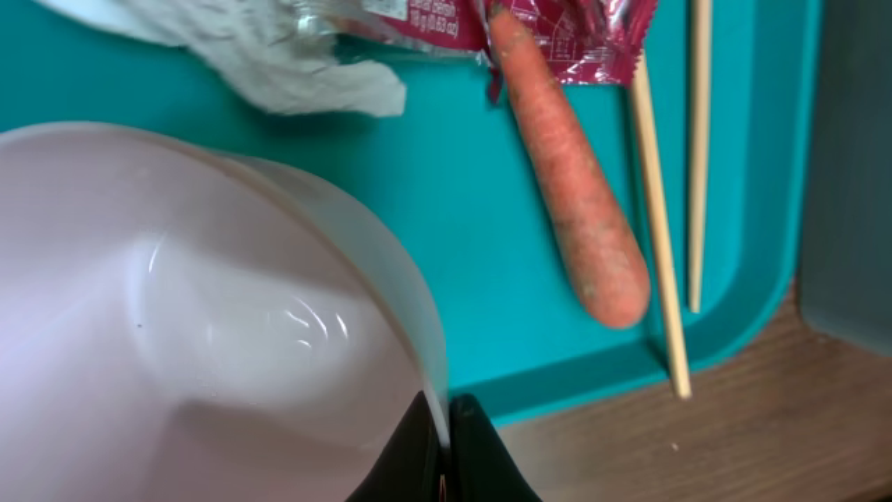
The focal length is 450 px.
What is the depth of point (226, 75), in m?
0.121
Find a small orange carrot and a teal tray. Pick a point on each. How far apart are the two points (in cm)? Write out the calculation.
Small orange carrot: pixel (605, 265), depth: about 16.9 cm
Teal tray: pixel (441, 176), depth: about 16.9 cm
Offset in the image plane: about 7.0 cm
Depth offset = 16.9 - 16.9 = 0.0 cm
Straight-line distance = sqrt(offset in the image plane^2 + depth offset^2) = sqrt(7.0^2 + 0.0^2) = 7.0 cm
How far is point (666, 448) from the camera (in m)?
0.240
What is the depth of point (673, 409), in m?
0.233
